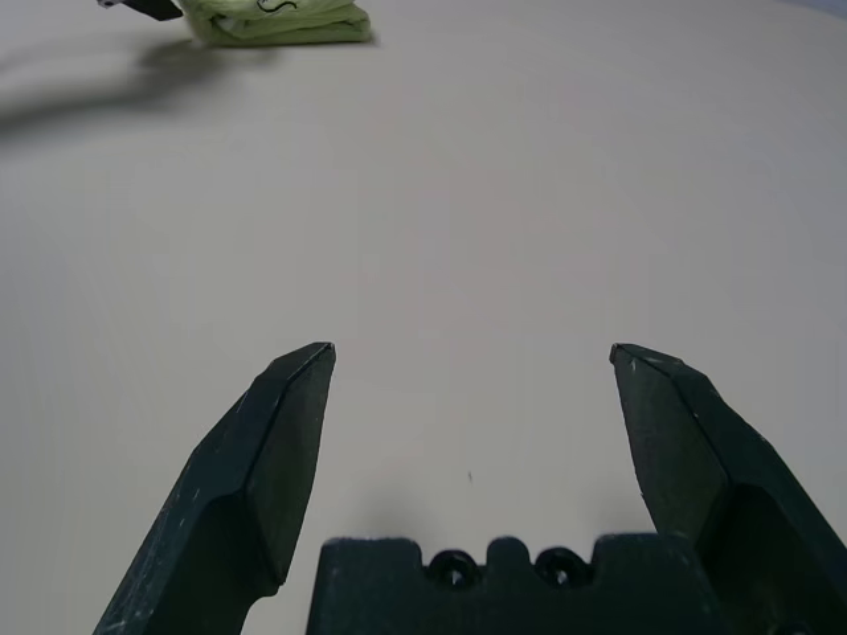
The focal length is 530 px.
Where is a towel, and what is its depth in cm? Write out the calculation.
Location: (221, 23)
Edges: (189, 23), (369, 23)
Size in pixels = 369 - 189 = 180 px
True size ≈ 16.4 cm
Distance from the camera = focal length · true size / size in pixels = 530 · 16.4 / 180 = 48.3 cm
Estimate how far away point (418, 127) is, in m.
0.368
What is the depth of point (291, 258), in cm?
24.9
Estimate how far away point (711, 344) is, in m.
0.236
